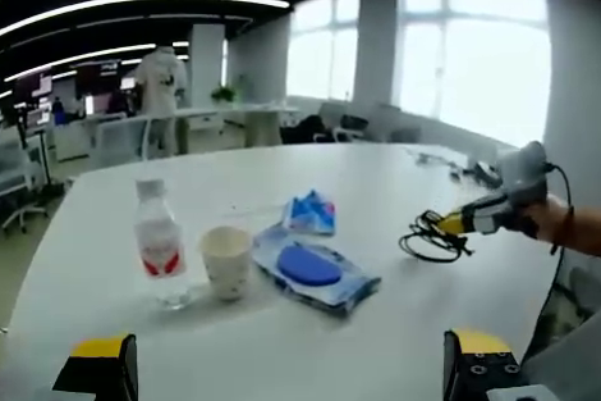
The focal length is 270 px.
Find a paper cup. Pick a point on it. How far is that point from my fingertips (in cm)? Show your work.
Where the fingertips would meet: pixel (274, 325), depth ≈ 12.4 cm
Paper cup: pixel (224, 245), depth ≈ 35.0 cm
Ahead = object depth - fingertip depth = 35.0 - 12.4 = 22.6 cm
Right of the fingertips ≈ -7.0 cm
Down from the fingertips ≈ -1.8 cm
Distance = √(ahead² + right² + down²) = √(22.6² + (-7.0)² + (-1.8)²) = 23.7 cm
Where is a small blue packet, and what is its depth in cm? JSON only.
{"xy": [307, 215], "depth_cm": 52.1}
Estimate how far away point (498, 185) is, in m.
0.91
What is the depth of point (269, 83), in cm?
479.9
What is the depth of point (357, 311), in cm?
34.7
